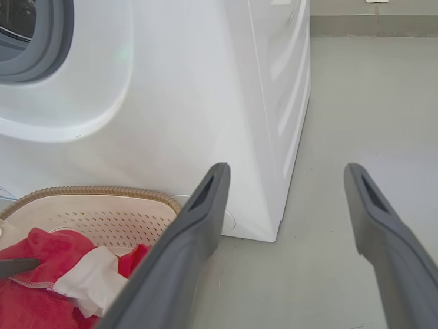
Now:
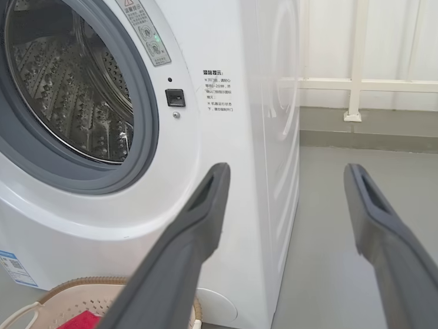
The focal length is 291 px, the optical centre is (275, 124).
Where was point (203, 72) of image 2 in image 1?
out of view
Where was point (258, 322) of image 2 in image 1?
[261, 232]
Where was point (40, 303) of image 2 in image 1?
[1, 218]
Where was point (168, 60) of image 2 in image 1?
out of view
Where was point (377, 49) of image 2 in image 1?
out of view
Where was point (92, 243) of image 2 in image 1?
[46, 148]
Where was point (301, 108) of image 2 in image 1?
out of view
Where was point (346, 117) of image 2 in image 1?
out of view
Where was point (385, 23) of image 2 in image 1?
out of view
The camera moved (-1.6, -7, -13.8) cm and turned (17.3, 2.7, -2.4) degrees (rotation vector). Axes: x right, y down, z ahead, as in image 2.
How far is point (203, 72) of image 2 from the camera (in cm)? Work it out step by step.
Same point in image 1: out of view, so can't triangulate
Depth ≈ 29.8 cm
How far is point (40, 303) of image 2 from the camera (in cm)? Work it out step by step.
Same point in image 1: (1, 218)
Lens distortion: too large to triangulate
Depth ≈ 44.3 cm
